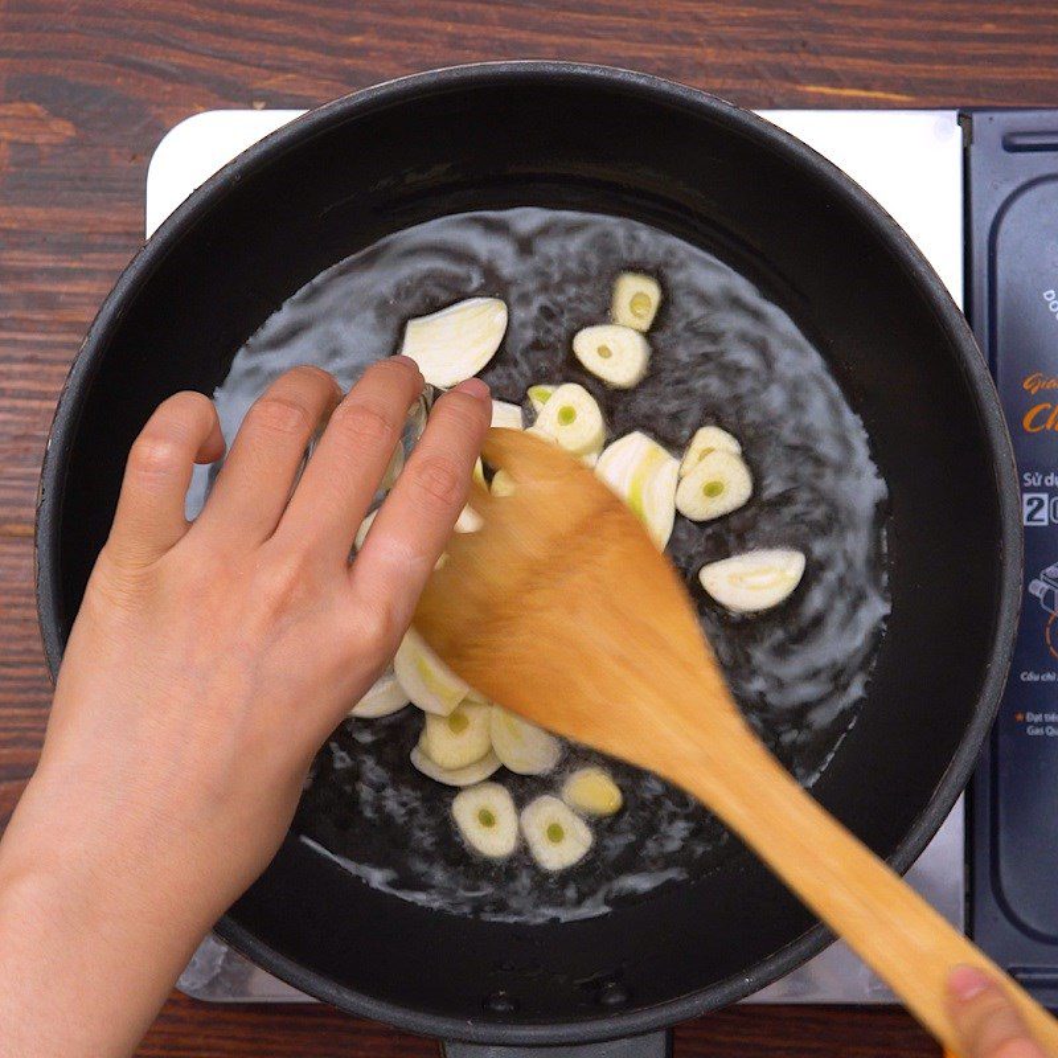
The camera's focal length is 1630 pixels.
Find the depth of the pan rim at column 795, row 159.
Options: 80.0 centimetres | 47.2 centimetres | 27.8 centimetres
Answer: 47.2 centimetres
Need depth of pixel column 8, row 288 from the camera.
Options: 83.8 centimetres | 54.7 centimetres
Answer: 54.7 centimetres
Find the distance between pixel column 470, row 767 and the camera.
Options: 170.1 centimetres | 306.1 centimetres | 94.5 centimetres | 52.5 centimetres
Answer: 52.5 centimetres
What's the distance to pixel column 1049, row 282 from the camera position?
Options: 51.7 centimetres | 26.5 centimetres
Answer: 51.7 centimetres
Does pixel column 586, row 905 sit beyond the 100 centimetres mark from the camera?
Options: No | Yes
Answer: No
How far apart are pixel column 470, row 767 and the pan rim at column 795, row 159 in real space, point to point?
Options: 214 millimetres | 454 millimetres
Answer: 214 millimetres
